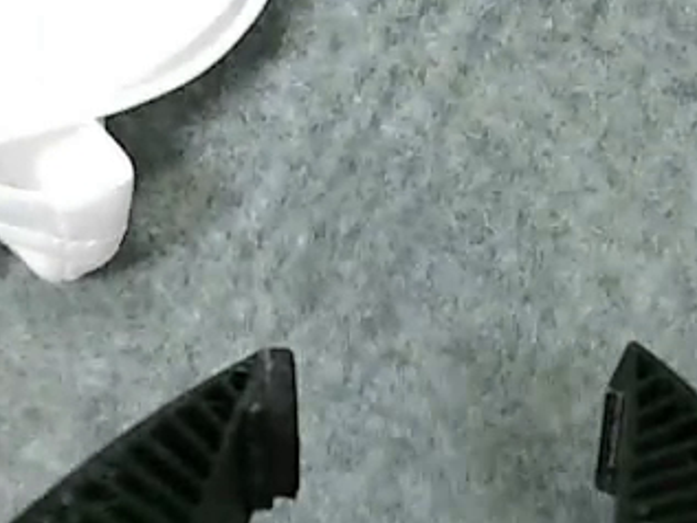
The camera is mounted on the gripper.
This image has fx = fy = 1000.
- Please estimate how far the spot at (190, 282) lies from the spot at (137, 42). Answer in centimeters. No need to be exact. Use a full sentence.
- Measured in 3D, the distance from the spot at (190, 282) to the spot at (137, 42) is 5 centimeters.
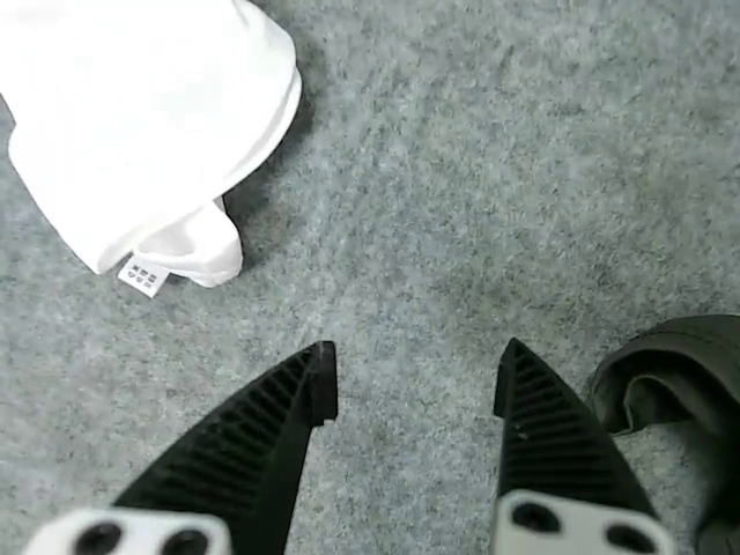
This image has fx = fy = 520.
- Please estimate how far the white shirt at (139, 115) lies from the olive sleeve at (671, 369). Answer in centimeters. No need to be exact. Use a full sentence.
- Measured in 3D, the distance from the white shirt at (139, 115) to the olive sleeve at (671, 369) is 18 centimeters.
